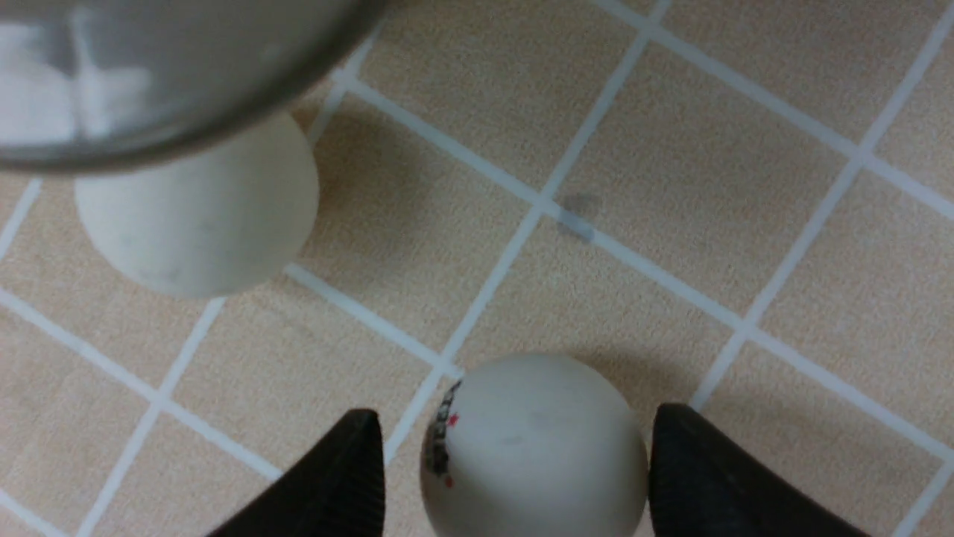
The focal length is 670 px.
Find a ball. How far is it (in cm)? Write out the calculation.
Location: (534, 472)
Opposite edges: (423, 445), (645, 445)
Apparent size = 645 - 423 = 222 px
Real size ≈ 3.7 cm
Distance = focal length × real size / apparent size = 670 × 3.7 / 222 = 11.2 cm
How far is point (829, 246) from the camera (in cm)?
13.2
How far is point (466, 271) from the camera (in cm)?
13.8
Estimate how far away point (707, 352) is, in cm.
13.5
